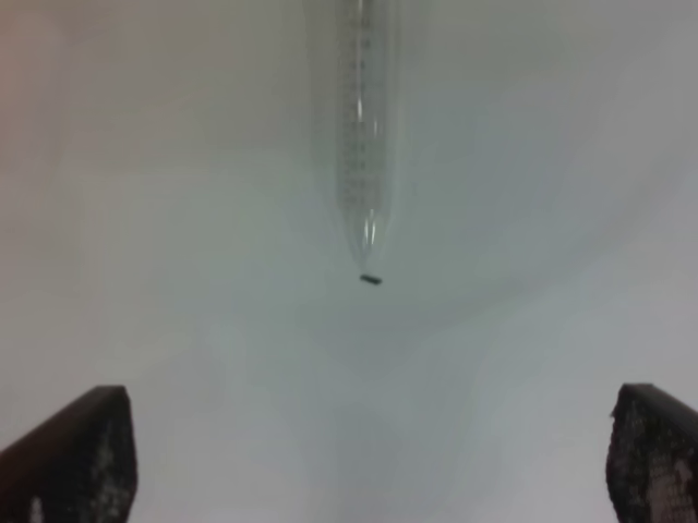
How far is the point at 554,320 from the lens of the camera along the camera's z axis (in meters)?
0.243

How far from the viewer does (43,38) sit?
0.217m

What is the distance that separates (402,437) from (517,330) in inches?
2.34

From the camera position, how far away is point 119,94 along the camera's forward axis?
0.222m

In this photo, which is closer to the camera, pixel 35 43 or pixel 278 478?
pixel 35 43

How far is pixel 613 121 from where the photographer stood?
22.6cm

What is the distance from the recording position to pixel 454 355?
246mm

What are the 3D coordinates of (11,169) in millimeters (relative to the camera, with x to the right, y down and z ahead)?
(-115, -32, 228)

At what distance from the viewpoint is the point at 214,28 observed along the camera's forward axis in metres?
0.217

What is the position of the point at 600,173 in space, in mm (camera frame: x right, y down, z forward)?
(86, -31, 231)

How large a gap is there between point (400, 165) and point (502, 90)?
0.136ft

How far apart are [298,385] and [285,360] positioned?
11mm

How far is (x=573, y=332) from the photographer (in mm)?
245

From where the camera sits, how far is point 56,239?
0.234 metres

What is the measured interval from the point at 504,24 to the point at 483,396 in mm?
132

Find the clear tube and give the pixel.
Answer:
(364,131)
